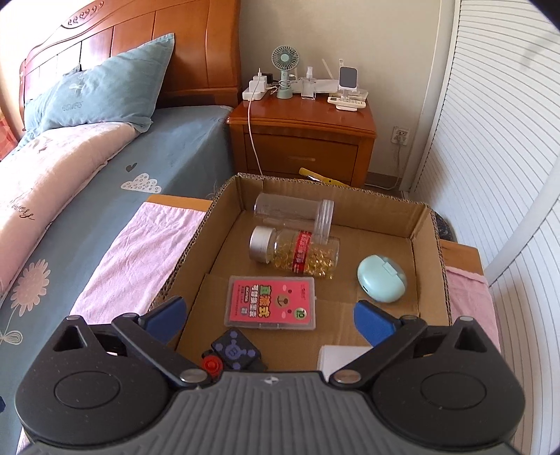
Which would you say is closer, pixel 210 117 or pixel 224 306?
pixel 224 306

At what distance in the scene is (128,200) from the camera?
558 millimetres

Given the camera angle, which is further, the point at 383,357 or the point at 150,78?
the point at 150,78

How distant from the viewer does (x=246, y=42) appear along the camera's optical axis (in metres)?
0.86

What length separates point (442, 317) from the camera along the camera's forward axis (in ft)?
0.62

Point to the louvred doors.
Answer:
(508, 147)

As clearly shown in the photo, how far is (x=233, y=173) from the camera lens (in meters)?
0.95

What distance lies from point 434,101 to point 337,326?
3.704 ft

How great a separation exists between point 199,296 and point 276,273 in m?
0.09

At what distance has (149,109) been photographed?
776 millimetres

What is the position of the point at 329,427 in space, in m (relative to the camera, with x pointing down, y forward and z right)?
(0.037, 0.041, 0.012)

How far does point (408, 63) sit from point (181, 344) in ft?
3.96

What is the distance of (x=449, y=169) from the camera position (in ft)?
2.59

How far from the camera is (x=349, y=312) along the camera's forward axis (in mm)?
253

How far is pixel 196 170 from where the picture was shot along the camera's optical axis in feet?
2.32

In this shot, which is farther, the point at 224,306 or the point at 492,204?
the point at 492,204

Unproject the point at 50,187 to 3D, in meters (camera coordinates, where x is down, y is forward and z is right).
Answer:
(-0.134, 0.479, -0.564)

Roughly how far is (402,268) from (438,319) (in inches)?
3.96
